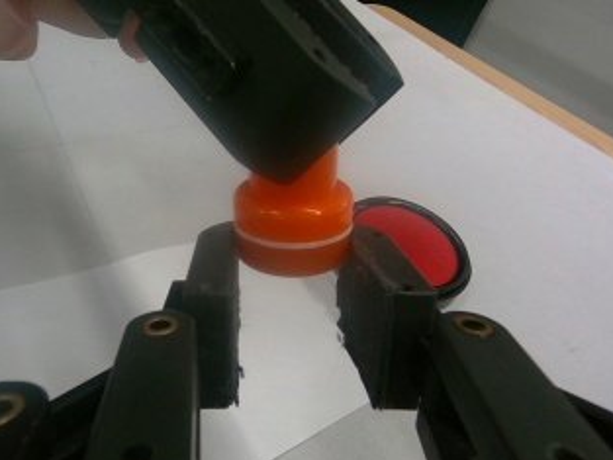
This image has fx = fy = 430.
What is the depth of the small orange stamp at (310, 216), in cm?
8.2
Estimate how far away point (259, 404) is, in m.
0.16
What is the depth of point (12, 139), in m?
0.24
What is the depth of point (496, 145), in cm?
32.2
